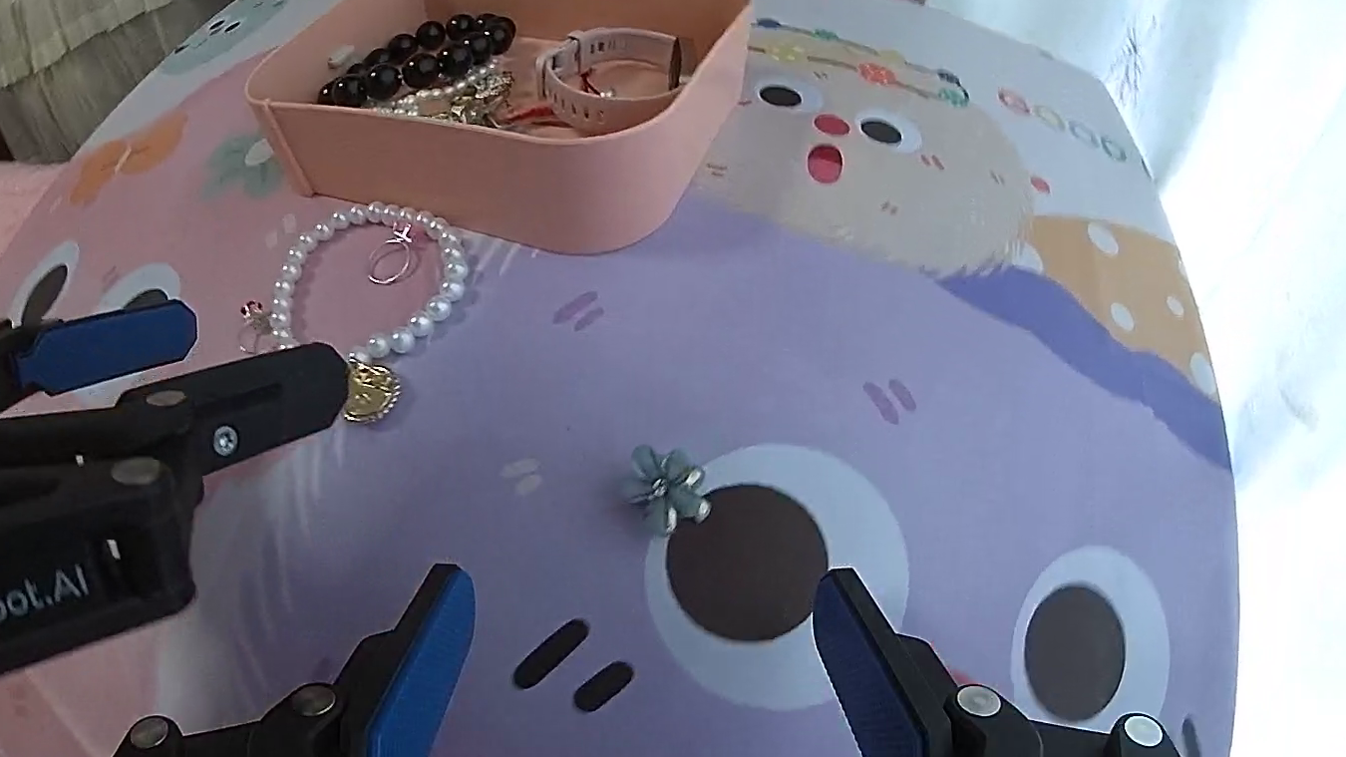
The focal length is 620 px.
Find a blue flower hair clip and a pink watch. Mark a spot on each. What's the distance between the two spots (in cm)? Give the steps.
Blue flower hair clip: at (667, 487), depth ≈ 14.6 cm
Pink watch: at (590, 113), depth ≈ 19.0 cm
Difference across the image ≈ 12.4 cm
Depth difference = 19.0 − 14.6 = 4.4 cm
Distance = √(difference across the image² + depth difference²) = √(12.4² + 4.4²) = 13.2 cm
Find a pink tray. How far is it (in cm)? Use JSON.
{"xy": [551, 193], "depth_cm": 16.3}
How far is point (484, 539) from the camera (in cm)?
14.8
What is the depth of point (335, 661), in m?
0.133
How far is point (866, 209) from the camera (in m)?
0.198
